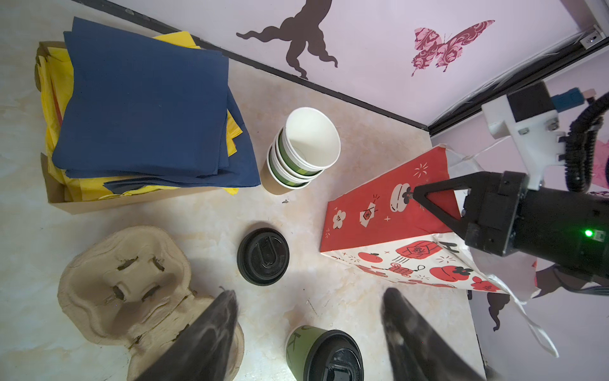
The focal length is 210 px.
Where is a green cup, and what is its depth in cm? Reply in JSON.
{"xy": [322, 353], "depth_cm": 27.2}
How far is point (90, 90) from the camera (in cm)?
29.6
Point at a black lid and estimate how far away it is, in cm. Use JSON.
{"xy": [263, 253], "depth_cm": 35.6}
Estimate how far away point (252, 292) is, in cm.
35.7
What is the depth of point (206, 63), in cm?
35.2
